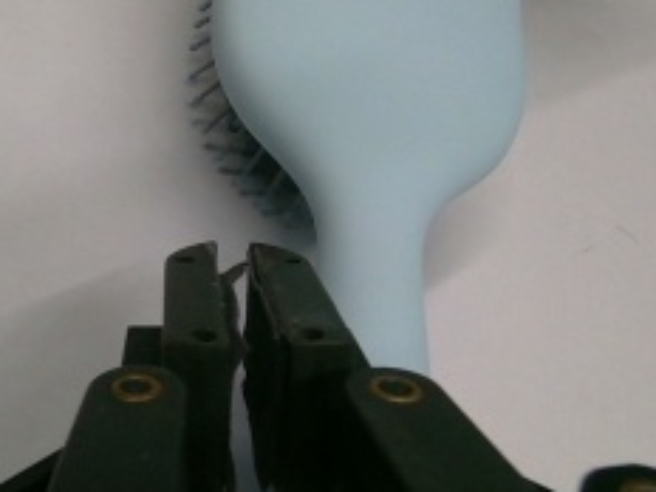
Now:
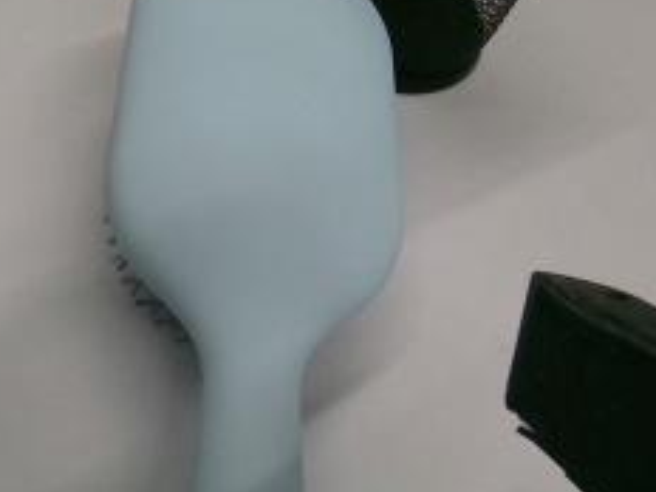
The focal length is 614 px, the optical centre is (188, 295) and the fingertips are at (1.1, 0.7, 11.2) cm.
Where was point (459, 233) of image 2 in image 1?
[545, 130]
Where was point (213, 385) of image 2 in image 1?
[335, 245]
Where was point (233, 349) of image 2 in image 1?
[356, 207]
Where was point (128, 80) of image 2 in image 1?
out of view
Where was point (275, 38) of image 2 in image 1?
out of view
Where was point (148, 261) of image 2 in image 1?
[263, 112]
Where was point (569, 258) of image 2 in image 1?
[651, 163]
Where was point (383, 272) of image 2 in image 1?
[504, 144]
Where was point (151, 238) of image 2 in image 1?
[267, 88]
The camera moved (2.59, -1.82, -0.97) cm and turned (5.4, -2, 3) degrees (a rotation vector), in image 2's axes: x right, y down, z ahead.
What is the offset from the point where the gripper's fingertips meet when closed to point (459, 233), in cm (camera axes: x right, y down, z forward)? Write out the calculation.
Match in image 1: (545, 130)
Lens distortion: small
With the camera's turn undone = (545, 130) rotated by (-5.4, 2, -3) degrees = (558, 169)
Parallax in x = 558 - 459 = 99 px
Pixels from centre = 558 - 188 = 370 px
Depth = (focal length · move right - pixels from centre · move ahead) / parallax = (614 · 2.59 - 370 · (-0.97)) / 99 = (1590.26 - (-358.9)) / 99 = 1949.16 / 99 = 19.7 cm
Right of the camera = (x - centre x) · depth / focal length = (459 - 188) · 19.7 / 614 = 8.7 cm
Down from the camera = (y - centre y) · depth / focal length = (233 - 295) · 19.7 / 614 = -2.0 cm
From the fingertips = (right, down, depth) - fingertips = (8.7, -2.0, 19.7) - (1.1, 0.7, 11.2) = (7.6, -2.7, 8.5) cm
Between the fingers? no
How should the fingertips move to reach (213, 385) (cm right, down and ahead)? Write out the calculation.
Match in image 1: (335, 245)
Lens distortion: small
With the camera's turn undone = (335, 245) rotated by (-5.4, 2, -3) degrees = (356, 295)
Parallax in x = 356 - 213 = 143 px
Pixels from centre = 356 - 188 = 168 px
Depth = (focal length · move right - pixels from centre · move ahead) / parallax = (614 · 2.59 - 168 · (-0.97)) / 143 = (1590.26 - (-162.96)) / 143 = 1753.22 / 143 = 12.3 cm
Right of the camera = (x - centre x) · depth / focal length = (213 - 188) · 12.3 / 614 = 0.5 cm
Down from the camera = (y - centre y) · depth / focal length = (385 - 295) · 12.3 / 614 = 1.8 cm
From the fingertips = (right, down, depth) - fingertips = (0.5, 1.8, 12.3) - (1.1, 0.7, 11.2) = (-0.6, 1.1, 1.1) cm
Between the fingers? maybe
